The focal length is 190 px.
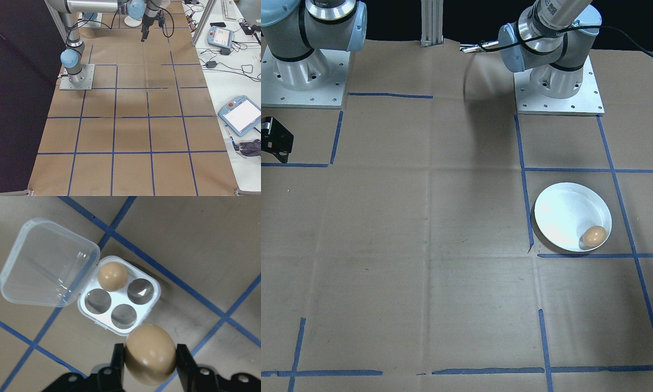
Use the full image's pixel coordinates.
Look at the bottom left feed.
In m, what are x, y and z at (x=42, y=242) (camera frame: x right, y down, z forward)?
(-0.141, -0.080, 0.295)

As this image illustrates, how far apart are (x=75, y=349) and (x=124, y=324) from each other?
108 millimetres

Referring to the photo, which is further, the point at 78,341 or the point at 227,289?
the point at 78,341

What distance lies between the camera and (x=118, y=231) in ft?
0.960

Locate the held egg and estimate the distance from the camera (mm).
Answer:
(151,359), 137 mm

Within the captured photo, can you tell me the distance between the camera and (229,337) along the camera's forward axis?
331mm

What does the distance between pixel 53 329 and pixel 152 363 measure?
248 mm

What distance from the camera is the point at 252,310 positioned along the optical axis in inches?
12.56

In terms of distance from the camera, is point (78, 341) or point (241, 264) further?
point (78, 341)

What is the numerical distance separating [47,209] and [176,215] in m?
0.196

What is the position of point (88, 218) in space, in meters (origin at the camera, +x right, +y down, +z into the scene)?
(-0.067, -0.116, 0.288)

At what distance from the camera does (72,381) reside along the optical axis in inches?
3.98

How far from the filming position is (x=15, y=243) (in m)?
0.298

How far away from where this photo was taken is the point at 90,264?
304 millimetres

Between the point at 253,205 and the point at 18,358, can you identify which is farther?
the point at 18,358

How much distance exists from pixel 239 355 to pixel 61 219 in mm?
380

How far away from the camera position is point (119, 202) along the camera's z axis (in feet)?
0.927

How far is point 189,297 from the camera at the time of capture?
31.5cm
